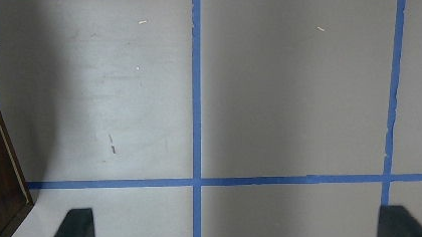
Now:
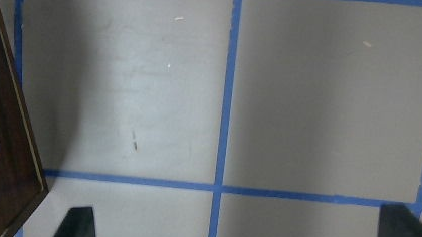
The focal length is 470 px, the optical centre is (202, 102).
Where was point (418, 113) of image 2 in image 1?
[376, 89]
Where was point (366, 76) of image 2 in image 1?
[324, 60]
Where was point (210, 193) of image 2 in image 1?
[190, 187]
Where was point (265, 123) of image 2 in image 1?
[235, 113]
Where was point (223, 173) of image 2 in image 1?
[200, 166]
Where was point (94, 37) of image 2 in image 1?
[64, 48]
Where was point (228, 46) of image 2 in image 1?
[192, 44]
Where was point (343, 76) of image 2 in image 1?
[302, 62]
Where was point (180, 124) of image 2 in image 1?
[154, 123]
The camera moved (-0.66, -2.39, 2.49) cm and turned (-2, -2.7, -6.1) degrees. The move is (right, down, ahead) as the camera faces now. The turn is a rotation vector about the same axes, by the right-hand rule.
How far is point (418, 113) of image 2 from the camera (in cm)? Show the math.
Same point in image 1: (376, 89)
Lens distortion: small
With the camera's turn undone = (376, 89) rotated by (2, 2.7, 6.1) degrees = (403, 92)
Parallax in y = 92 - 113 = -21 px
Pixels from centre = 92 - 102 = -10 px
Depth = (focal length * move down - pixels from centre * move ahead) / parallax = (470 * (-2.39) - (-10) * 2.49) / (-21) = (-1123.3 - (-24.9)) / (-21) = -1098.4 / (-21) = 52.3 cm
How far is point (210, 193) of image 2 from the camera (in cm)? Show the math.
Same point in image 1: (190, 187)
Lens distortion: small
With the camera's turn undone = (190, 187) rotated by (2, 2.7, 6.1) degrees = (204, 170)
Parallax in y = 170 - 193 = -23 px
Pixels from centre = 170 - 102 = 68 px
Depth = (focal length * move down - pixels from centre * move ahead) / parallax = (470 * (-2.39) - 68 * 2.49) / (-23) = (-1123.3 - 169.32) / (-23) = -1292.62 / (-23) = 56.2 cm
